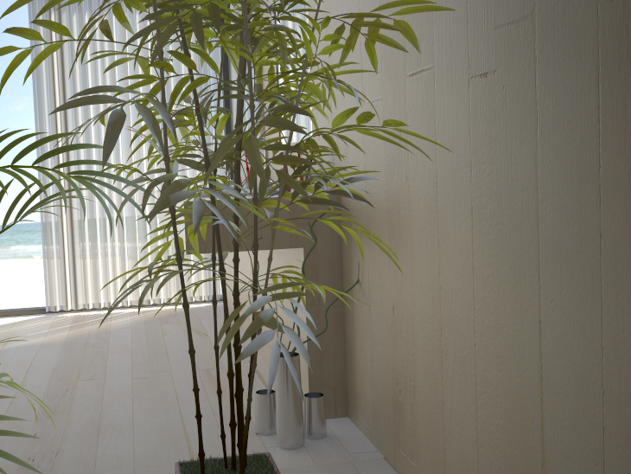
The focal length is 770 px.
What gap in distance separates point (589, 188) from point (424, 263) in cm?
71

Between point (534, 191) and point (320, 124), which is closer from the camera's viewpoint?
point (534, 191)

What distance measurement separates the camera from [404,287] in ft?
6.73

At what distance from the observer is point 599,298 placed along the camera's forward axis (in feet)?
4.00

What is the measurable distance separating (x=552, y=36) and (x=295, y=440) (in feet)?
4.98

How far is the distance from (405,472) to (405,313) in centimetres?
45

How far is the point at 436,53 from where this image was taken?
176 centimetres

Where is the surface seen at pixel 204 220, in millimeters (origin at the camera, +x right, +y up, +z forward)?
(-215, 33, 1468)

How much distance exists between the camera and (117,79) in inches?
190

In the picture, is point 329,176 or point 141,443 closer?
point 329,176

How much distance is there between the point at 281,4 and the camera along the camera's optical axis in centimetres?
139

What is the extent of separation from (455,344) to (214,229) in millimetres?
626

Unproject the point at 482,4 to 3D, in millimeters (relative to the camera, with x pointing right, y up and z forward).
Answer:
(330, 459, 1531)

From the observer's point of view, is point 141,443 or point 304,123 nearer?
point 141,443

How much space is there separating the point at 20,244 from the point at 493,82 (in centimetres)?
1433

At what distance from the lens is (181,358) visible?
3.59 meters

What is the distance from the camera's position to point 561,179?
1.30 m

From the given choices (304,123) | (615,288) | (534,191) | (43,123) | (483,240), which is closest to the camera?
(615,288)

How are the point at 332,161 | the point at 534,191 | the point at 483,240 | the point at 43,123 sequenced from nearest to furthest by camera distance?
the point at 534,191 → the point at 483,240 → the point at 332,161 → the point at 43,123

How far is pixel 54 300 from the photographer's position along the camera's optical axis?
4.77 m

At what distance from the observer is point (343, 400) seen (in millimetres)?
2673

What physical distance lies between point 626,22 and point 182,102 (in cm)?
402

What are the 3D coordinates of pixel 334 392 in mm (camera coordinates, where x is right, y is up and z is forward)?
(63, -536, 2663)
